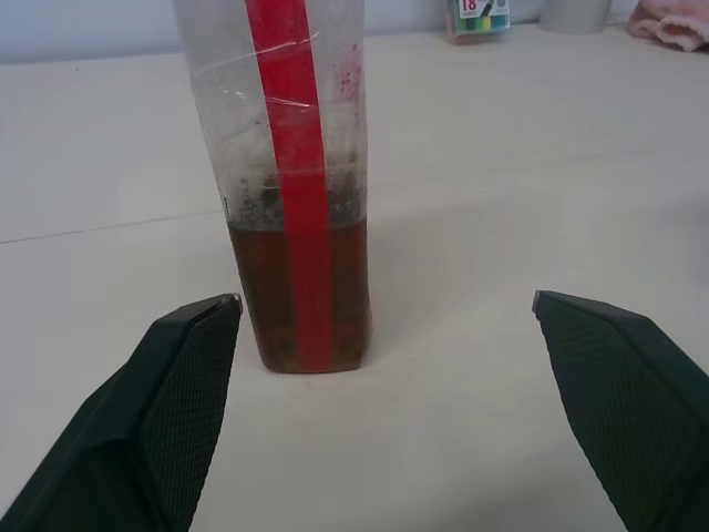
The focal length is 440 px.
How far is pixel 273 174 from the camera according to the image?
122 millimetres

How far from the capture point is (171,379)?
6.5 centimetres

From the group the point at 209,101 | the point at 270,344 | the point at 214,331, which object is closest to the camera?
the point at 214,331

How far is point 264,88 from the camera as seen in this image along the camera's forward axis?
0.110m

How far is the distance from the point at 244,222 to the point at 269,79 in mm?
42

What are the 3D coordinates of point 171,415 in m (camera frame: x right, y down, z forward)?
(-0.027, 0.022, 0.065)

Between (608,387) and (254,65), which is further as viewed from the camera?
(254,65)

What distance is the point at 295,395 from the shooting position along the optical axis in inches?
6.21

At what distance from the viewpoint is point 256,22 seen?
0.333ft

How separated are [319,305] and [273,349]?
27 mm

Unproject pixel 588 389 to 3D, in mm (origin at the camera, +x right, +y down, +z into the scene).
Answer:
(43, 23, 81)

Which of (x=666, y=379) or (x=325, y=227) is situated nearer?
(x=666, y=379)

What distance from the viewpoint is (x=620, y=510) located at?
0.071 meters

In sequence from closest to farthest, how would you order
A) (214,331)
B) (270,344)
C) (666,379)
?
(666,379)
(214,331)
(270,344)

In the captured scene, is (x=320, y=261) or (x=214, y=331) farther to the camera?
(x=320, y=261)

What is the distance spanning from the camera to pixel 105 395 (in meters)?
0.062

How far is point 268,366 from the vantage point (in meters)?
0.165

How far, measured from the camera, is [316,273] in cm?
14.0

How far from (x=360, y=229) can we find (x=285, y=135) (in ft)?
0.124

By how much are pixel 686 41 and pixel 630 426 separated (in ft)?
1.966

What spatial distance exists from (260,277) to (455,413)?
0.263 ft

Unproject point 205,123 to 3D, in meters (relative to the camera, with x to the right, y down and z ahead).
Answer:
(-0.041, -0.040, 0.119)

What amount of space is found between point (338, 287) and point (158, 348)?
0.261 ft
